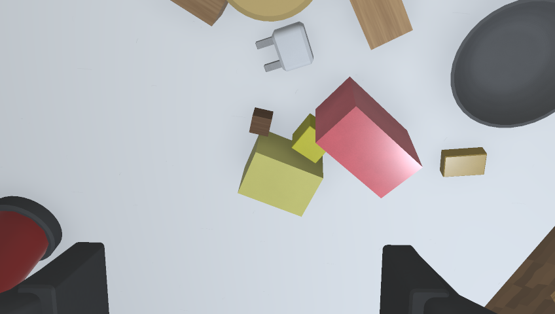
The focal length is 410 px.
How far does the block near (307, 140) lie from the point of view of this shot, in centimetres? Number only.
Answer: 39.1
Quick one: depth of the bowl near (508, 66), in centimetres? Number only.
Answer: 36.7
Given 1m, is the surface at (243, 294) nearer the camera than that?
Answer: yep
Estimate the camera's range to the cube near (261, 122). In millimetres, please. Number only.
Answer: 396
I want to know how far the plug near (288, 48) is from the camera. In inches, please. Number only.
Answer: 14.1
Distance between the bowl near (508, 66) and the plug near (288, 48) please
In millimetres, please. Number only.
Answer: 195
